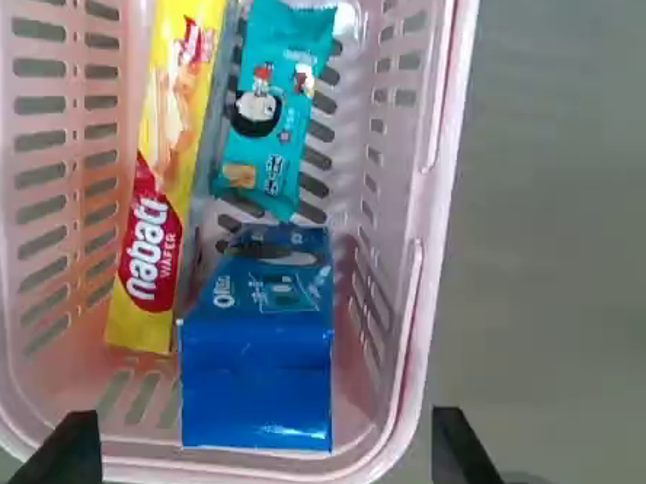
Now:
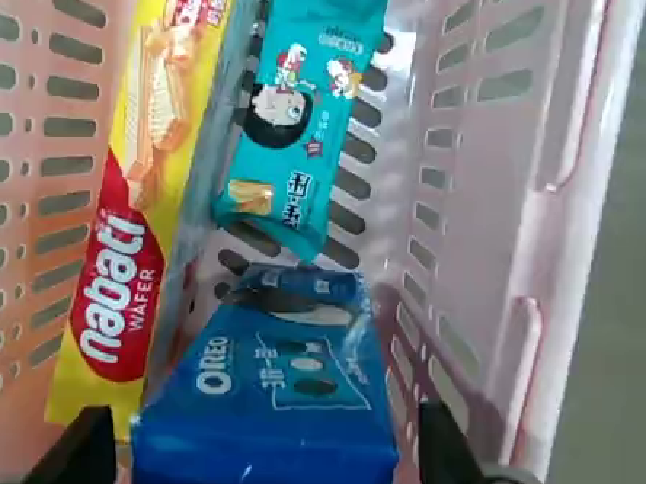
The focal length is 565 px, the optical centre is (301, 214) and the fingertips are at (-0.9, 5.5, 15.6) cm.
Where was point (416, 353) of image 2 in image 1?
[365, 282]
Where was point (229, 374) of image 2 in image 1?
[232, 296]
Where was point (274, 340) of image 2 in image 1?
[261, 276]
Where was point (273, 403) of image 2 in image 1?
[261, 310]
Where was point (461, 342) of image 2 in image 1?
[386, 271]
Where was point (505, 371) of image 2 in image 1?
[404, 286]
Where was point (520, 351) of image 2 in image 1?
[410, 272]
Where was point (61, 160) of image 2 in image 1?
[97, 156]
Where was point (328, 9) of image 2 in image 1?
[289, 28]
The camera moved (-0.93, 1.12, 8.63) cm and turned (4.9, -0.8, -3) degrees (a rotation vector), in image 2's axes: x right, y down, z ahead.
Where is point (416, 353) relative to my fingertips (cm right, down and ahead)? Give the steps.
In image 1: (365, 282)
Lens distortion: small
With the camera's turn undone = (365, 282) rotated by (-4.9, 0.8, 3) degrees = (369, 335)
Parallax in x = 369 - 416 = -47 px
Pixels from centre = 369 - 301 = 68 px
Depth = (focal length * move right - pixels from centre * move ahead) / parallax = (565 * (-0.93) - 68 * 8.63) / (-47) = (-525.45 - 586.84) / (-47) = -1112.29 / (-47) = 23.7 cm
Right of the camera = (x - centre x) * depth / focal length = (416 - 301) * 23.7 / 565 = 4.8 cm
Down from the camera = (y - centre y) * depth / focal length = (353 - 214) * 23.7 / 565 = 5.8 cm
Offset = (right, down, depth) - fingertips = (4.8, 5.8, 23.7) - (-0.9, 5.5, 15.6) = (5.7, 0.3, 8.1) cm
Between the fingers? no
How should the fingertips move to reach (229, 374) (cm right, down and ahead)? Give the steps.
In image 1: (232, 296)
Lens distortion: small
With the camera's turn undone = (232, 296) rotated by (-4.9, 0.8, 3) degrees = (233, 342)
Parallax in y = 342 - 374 = -32 px
Pixels from centre = 342 - 214 = 128 px
Depth = (focal length * move down - pixels from centre * move ahead) / parallax = (565 * 1.12 - 128 * 8.63) / (-32) = (632.8 - 1104.64) / (-32) = -471.84 / (-32) = 14.7 cm
Right of the camera = (x - centre x) * depth / focal length = (229 - 301) * 14.7 / 565 = -1.9 cm
Down from the camera = (y - centre y) * depth / focal length = (374 - 214) * 14.7 / 565 = 4.2 cm
Offset = (right, down, depth) - fingertips = (-1.9, 4.2, 14.7) - (-0.9, 5.5, 15.6) = (-1.0, -1.3, -0.9) cm
Between the fingers? maybe
